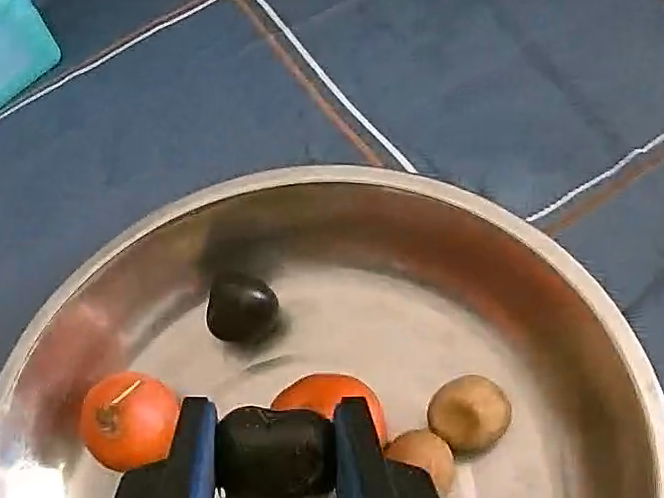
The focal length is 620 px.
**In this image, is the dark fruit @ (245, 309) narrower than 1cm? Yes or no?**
no

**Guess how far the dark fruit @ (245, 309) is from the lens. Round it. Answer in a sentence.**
The camera sees the dark fruit @ (245, 309) at a depth of 8in.

